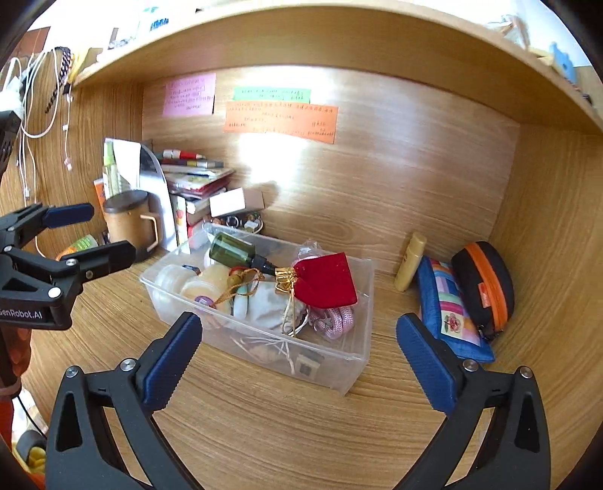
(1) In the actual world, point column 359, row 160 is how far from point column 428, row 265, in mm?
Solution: 204
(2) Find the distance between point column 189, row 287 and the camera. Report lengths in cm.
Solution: 23.9
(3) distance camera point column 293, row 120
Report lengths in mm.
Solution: 345
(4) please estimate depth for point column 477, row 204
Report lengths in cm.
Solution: 30.4
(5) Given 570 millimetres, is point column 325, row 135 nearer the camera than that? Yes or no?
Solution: Yes.
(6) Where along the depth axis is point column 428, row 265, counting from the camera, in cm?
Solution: 33.7
